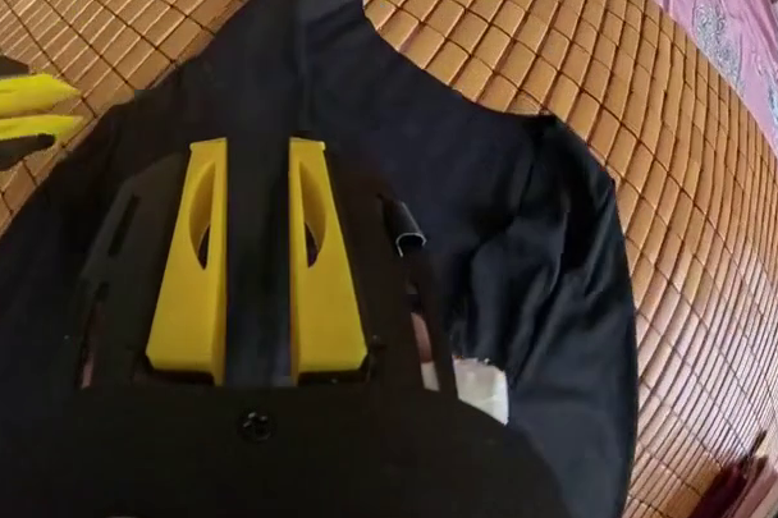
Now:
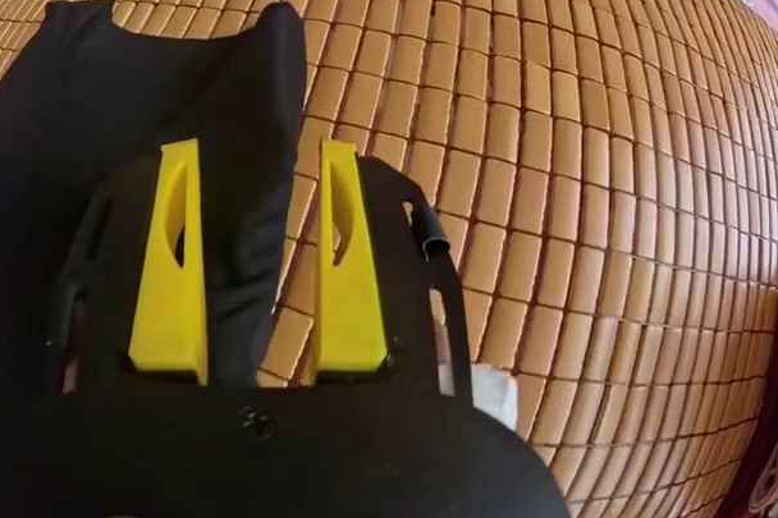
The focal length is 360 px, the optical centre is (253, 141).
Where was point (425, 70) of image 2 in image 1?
[633, 222]
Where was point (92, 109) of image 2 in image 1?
[345, 125]
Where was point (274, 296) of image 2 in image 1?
hidden
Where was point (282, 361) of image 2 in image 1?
hidden
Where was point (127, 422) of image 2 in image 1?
on the gripper
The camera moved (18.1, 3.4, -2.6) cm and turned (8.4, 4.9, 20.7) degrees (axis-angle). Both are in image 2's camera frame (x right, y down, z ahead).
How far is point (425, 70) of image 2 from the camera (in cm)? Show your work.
Same point in image 1: (633, 222)
Lens distortion: too large to triangulate
Depth by eye ≈ 24.0 cm
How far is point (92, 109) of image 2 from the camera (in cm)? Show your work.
Same point in image 1: (345, 125)
Lens distortion: too large to triangulate
Depth by eye ≈ 29.0 cm
